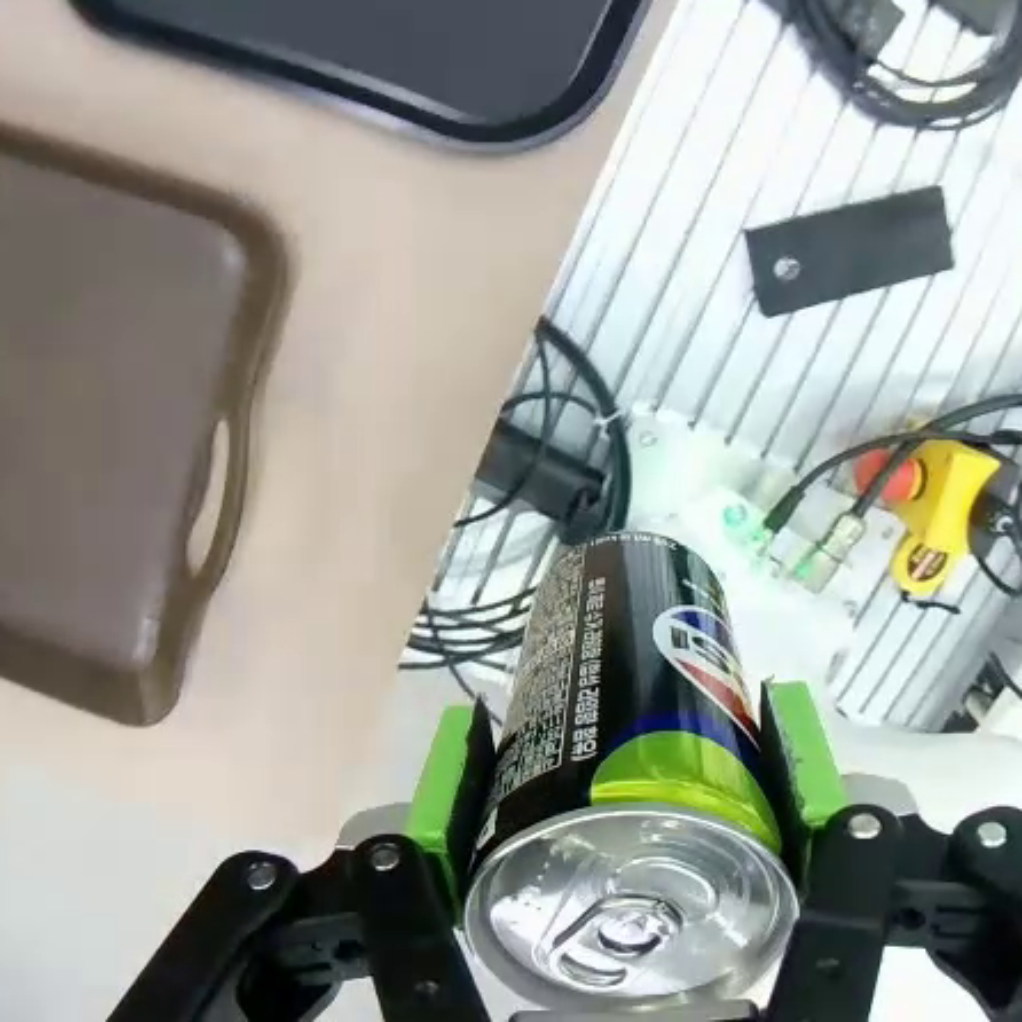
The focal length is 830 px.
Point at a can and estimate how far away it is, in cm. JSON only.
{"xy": [633, 885], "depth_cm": 10.4}
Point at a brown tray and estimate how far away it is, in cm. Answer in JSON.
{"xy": [74, 310], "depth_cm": 32.5}
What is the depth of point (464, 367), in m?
0.37
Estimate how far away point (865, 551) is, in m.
0.58
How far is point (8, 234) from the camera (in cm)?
30.4
